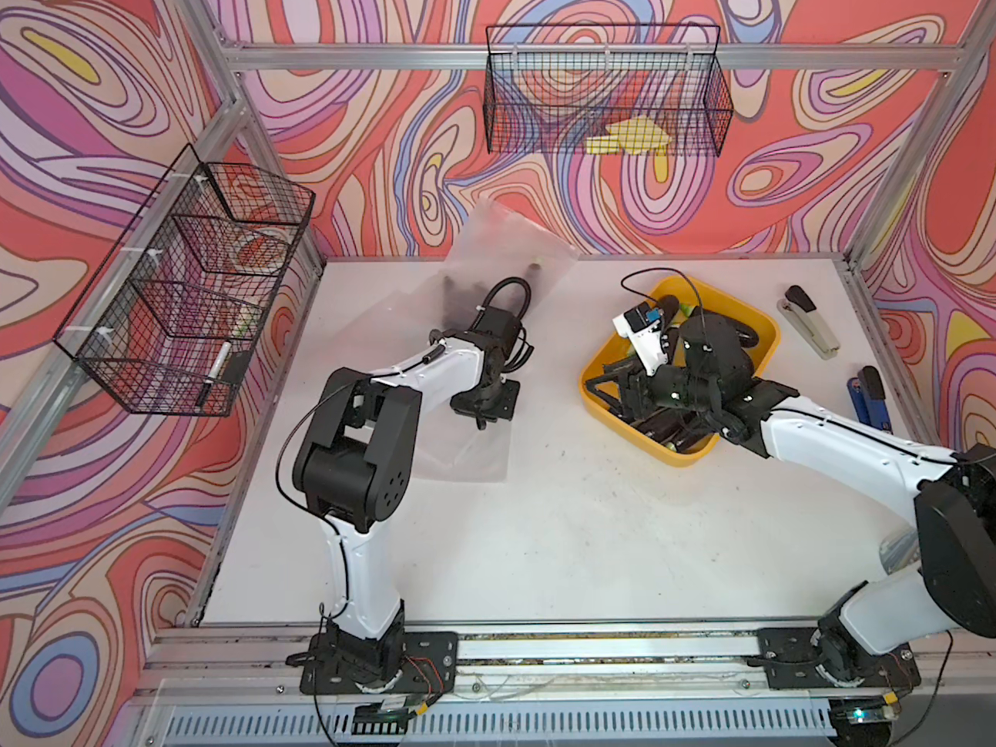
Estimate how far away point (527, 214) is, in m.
1.18
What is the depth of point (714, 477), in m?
0.91
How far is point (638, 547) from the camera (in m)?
0.85
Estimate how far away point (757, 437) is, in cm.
62.4
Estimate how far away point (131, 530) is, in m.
0.74
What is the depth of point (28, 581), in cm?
59.4
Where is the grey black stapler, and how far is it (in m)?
(795, 307), 1.097 m
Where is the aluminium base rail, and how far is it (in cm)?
(183, 668), 75.8 cm
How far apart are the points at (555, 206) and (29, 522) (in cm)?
91.0
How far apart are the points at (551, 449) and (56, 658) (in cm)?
64.8
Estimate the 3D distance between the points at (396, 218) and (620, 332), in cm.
64.8
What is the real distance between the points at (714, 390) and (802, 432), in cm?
11.6
